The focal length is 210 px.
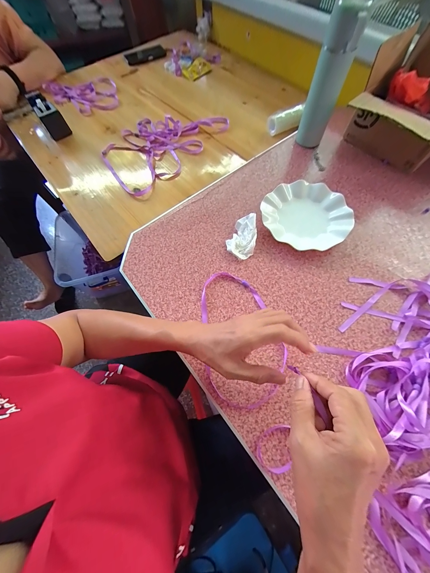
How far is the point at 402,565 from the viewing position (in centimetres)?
25.4

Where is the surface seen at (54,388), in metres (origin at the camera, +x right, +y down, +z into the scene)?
(-0.165, 0.105, 0.219)

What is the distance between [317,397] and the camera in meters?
0.231

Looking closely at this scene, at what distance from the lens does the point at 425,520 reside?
0.907ft

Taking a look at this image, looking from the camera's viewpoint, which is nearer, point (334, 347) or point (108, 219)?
point (334, 347)

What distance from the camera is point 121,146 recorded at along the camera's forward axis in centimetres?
65.1

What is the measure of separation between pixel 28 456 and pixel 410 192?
0.767m

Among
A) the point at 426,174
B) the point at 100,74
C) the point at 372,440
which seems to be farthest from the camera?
the point at 100,74

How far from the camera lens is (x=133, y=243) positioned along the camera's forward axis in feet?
1.548

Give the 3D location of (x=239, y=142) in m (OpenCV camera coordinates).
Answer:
(0.069, -0.416, 0.614)

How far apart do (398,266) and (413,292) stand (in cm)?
5.7

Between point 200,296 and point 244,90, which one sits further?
point 244,90

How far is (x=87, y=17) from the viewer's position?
4.634ft

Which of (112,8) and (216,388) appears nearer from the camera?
(216,388)

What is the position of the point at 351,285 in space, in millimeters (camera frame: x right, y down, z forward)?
(263, -2, 411)

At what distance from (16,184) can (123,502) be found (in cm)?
122.7

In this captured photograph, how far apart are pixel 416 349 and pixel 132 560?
45.6 centimetres

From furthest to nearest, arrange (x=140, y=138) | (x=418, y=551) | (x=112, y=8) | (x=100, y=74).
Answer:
1. (x=112, y=8)
2. (x=100, y=74)
3. (x=140, y=138)
4. (x=418, y=551)

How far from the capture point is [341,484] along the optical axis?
0.550 ft

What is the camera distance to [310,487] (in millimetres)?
177

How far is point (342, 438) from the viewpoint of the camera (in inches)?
7.04

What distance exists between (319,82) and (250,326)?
0.543 metres

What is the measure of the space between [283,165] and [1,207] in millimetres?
1217
